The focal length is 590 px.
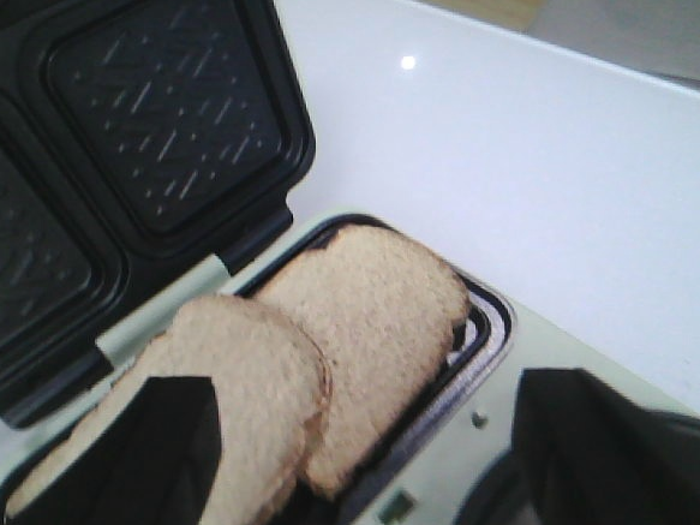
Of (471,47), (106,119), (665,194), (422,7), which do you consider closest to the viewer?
(106,119)

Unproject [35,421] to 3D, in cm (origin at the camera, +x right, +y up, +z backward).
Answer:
(-15.2, -7.7, -29.0)

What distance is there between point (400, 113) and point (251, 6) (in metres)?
0.233

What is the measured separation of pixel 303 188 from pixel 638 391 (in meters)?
0.276

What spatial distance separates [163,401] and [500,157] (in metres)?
0.393

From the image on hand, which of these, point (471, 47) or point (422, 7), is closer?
point (471, 47)

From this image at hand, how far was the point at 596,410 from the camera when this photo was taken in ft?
0.304

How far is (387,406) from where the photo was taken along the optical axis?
26.3 cm

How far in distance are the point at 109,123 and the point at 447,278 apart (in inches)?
6.91

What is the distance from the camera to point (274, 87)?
0.313 metres

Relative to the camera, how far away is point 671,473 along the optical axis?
0.241 ft

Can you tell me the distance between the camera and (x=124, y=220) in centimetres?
28.5

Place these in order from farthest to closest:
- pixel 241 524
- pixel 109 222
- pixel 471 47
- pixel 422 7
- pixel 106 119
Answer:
pixel 422 7
pixel 471 47
pixel 109 222
pixel 106 119
pixel 241 524

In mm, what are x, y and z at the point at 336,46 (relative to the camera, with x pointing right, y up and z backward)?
(-13, 209, -571)

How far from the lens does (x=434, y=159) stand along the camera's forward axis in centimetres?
46.2

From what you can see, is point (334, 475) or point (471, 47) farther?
point (471, 47)

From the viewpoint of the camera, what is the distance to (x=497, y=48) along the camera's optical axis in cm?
54.1

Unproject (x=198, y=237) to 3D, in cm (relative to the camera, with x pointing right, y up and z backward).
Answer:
(-8.1, 1.3, -31.6)

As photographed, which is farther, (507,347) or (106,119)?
(507,347)

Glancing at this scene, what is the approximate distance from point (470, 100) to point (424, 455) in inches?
13.14

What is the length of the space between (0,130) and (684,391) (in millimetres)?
356

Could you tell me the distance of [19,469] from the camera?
280mm

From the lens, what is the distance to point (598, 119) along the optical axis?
471mm
